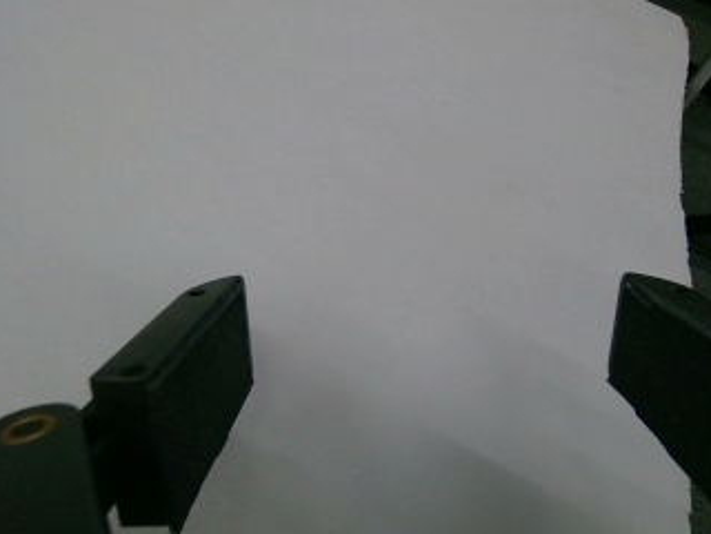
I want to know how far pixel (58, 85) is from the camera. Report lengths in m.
Roughly 0.181 m.
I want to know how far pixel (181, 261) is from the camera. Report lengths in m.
Roughly 0.147 m.
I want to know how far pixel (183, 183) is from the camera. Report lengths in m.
Roughly 0.165 m.
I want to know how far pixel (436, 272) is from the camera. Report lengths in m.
Roughly 0.164 m.
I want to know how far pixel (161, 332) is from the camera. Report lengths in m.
Roughly 0.077 m.
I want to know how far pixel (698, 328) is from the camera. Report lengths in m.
Roughly 0.071 m.
